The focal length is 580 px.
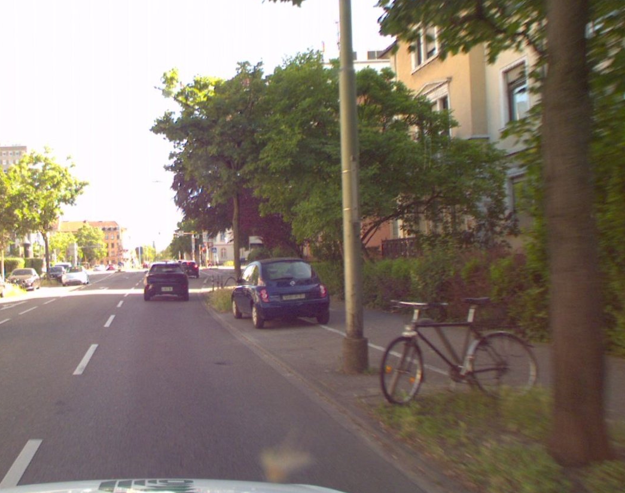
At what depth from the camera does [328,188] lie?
57.0 ft

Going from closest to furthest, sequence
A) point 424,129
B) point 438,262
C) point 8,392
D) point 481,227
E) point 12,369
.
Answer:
point 8,392, point 12,369, point 438,262, point 424,129, point 481,227

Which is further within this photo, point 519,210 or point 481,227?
point 481,227

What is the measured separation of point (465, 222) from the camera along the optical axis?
2290 cm

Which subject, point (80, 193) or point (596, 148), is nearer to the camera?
point (596, 148)

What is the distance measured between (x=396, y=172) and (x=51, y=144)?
32931mm

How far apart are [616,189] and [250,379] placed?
4.82 meters

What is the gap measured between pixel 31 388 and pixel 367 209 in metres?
12.5

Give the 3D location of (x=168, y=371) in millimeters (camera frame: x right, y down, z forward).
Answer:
(-2002, 1719, 7865)

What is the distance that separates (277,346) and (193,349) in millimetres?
1490

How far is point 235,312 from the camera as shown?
50.3ft

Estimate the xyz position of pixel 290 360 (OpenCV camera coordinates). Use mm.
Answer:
(-392, 1701, 9046)

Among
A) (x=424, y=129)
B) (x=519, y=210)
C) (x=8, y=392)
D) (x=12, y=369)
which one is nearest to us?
(x=8, y=392)

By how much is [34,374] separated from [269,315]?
6.34 metres

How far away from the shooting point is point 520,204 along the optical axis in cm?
958

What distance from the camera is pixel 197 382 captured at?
721 centimetres

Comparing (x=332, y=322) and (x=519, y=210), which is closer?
(x=519, y=210)

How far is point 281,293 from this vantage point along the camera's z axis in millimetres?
12891

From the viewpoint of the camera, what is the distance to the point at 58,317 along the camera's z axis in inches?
579

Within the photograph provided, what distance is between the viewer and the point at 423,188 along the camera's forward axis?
1875 centimetres

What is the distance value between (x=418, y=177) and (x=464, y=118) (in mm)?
7415

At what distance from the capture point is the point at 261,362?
29.3 feet

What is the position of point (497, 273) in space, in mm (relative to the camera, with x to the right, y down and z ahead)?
(2984, 467, 11519)
